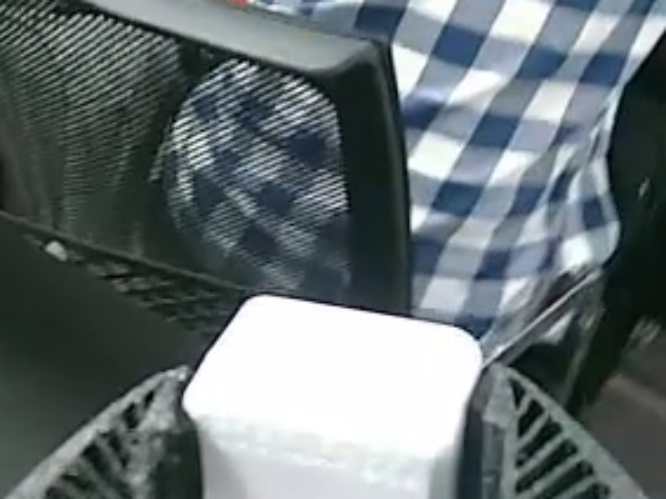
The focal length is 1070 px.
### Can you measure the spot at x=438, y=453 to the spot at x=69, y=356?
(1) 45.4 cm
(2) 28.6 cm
1

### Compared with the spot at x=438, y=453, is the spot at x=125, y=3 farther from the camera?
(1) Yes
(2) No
1

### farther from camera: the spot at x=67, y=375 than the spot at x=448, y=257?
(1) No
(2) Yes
1

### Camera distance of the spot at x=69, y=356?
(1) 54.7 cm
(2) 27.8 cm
1

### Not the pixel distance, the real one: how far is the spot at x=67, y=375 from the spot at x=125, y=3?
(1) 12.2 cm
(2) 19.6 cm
2

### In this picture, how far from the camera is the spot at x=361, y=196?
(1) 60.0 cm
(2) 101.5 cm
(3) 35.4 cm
1

